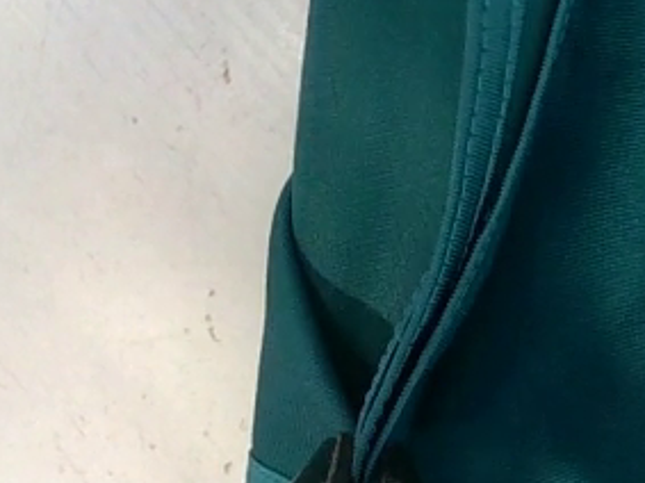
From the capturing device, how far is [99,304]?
22.9 cm

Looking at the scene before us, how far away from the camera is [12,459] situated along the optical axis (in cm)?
25.2

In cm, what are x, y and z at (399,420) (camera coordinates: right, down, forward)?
(1.3, 3.1, 15.1)

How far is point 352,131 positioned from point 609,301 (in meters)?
0.06

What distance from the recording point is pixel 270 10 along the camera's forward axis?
19.6 centimetres

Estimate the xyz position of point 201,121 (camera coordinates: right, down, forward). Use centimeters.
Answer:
(-2.7, -2.6, 20.8)

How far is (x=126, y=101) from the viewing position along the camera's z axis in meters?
0.22

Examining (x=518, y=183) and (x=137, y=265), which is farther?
(x=137, y=265)

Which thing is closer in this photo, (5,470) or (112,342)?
(112,342)

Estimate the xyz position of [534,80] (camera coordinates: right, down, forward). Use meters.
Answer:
(0.035, -0.026, 0.150)

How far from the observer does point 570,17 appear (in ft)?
0.50

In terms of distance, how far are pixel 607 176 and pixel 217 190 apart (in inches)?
3.56

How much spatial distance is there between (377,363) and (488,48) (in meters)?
0.06

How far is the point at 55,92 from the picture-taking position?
0.23 metres

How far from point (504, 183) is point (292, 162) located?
0.190 feet

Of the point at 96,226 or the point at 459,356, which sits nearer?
the point at 459,356

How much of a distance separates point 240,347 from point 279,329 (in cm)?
2.7

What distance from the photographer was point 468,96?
0.487 feet

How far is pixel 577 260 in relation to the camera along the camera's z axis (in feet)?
0.51

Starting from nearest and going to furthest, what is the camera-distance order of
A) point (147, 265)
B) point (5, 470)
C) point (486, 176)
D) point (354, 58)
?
point (486, 176) → point (354, 58) → point (147, 265) → point (5, 470)

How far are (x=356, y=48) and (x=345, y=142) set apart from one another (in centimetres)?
1.7

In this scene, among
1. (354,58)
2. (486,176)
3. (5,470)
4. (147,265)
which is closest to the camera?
(486,176)

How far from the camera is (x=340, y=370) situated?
0.17m
